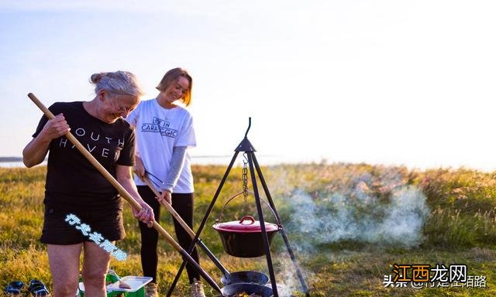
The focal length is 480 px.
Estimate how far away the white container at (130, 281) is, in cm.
400.0
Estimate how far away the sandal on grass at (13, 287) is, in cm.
444.9
